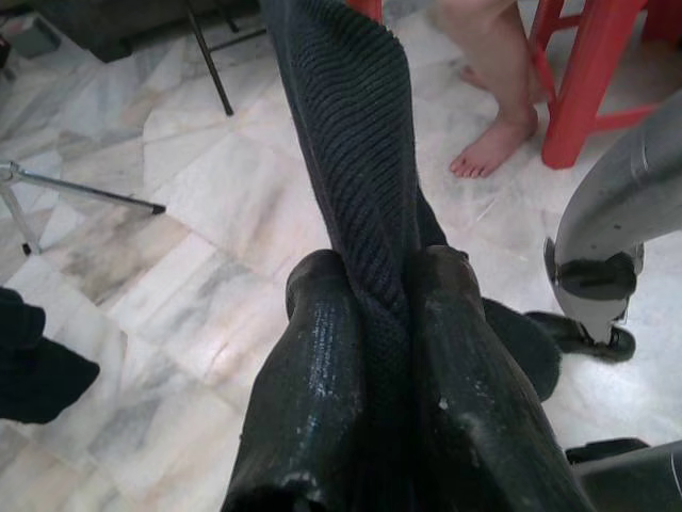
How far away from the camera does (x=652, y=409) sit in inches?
26.85

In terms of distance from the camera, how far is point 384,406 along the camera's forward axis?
0.065 m

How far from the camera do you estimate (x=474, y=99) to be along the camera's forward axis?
3.529 feet

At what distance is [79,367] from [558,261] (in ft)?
3.187

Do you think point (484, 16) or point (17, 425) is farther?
point (17, 425)

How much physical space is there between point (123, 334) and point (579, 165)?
1.125 m

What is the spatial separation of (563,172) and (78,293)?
124.2 cm

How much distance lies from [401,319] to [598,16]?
82.4cm

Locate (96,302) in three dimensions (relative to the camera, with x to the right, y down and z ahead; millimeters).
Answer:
(-640, 118, 1111)

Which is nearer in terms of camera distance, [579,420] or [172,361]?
[579,420]

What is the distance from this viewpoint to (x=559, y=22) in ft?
3.049

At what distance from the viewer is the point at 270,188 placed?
112.0cm

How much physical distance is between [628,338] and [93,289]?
121.7cm

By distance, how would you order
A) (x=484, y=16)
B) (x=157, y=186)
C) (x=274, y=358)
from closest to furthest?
(x=274, y=358) → (x=484, y=16) → (x=157, y=186)

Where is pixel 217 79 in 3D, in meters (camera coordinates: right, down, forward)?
(-0.356, -0.512, 1.226)

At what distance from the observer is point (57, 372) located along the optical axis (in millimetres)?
869

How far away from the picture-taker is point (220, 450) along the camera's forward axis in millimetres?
855

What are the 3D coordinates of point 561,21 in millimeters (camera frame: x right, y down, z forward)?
(481, -515, 928)

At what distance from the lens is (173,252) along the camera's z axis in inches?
43.85

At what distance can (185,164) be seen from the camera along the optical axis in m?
1.245

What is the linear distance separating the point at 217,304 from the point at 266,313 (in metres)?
0.131

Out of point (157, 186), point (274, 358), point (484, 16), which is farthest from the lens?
point (157, 186)
